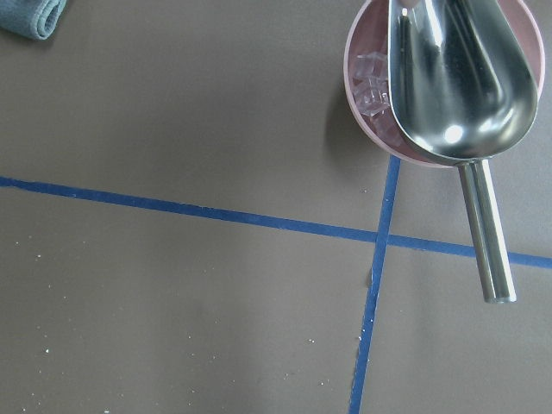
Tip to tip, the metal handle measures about 3.6 in.
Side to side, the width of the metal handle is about 0.7 in.
